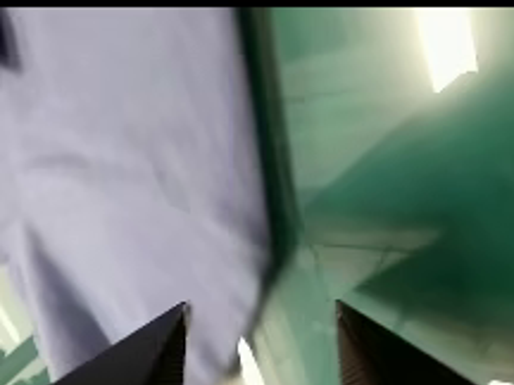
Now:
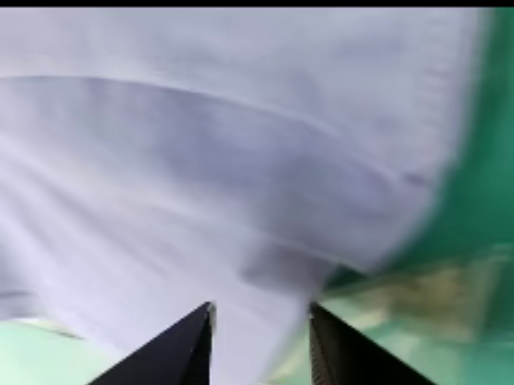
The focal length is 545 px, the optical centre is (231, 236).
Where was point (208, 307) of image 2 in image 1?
on the gripper
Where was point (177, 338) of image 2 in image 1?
on the gripper
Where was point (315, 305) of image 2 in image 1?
on the gripper
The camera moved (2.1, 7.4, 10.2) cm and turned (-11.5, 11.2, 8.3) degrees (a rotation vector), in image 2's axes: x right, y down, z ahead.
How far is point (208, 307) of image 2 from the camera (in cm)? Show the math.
In image 1: it moves with the camera, so can't triangulate
Depth ≈ 16.2 cm
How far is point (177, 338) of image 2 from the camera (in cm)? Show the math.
In image 1: it moves with the camera, so can't triangulate
Depth ≈ 13.7 cm
